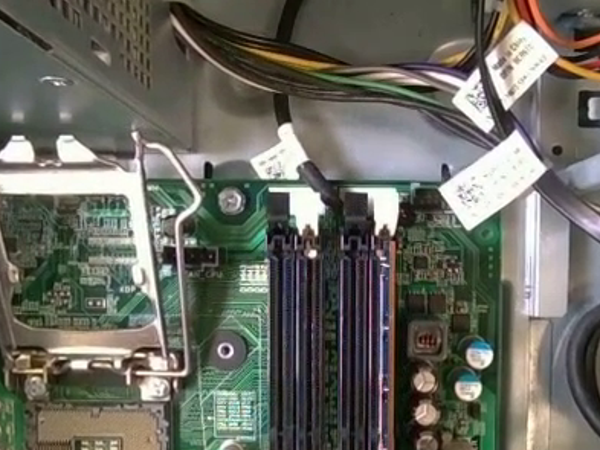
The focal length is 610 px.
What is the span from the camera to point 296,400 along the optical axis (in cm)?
16.4

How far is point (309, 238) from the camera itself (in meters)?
0.166

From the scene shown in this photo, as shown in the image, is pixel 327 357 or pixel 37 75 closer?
pixel 37 75

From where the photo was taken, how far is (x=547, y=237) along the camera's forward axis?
0.177 metres

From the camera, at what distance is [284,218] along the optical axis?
16.2 cm

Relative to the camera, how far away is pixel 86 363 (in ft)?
0.569

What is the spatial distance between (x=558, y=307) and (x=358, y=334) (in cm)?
6.4

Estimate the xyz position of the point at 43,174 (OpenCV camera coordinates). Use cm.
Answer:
(-6.4, -1.2, 15.7)

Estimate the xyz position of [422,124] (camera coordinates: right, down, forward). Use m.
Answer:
(0.037, -0.031, 0.186)

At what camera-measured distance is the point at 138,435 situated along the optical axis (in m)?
0.175

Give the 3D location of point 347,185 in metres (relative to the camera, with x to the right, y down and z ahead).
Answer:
(0.014, -0.011, 0.179)

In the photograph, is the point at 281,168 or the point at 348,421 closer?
the point at 348,421

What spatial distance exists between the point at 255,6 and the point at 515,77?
8.4 cm

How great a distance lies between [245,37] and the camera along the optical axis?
171 millimetres

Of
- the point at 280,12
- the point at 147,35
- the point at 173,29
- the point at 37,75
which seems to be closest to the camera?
the point at 37,75

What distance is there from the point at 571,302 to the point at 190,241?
0.389 ft

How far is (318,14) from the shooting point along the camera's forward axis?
190mm

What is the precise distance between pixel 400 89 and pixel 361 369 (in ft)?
0.257

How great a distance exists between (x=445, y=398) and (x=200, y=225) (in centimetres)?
8.7

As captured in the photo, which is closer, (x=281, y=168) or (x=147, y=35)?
(x=147, y=35)

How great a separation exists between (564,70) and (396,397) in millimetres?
97

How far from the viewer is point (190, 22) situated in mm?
168

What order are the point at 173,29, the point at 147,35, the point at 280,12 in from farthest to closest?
the point at 280,12 > the point at 173,29 > the point at 147,35
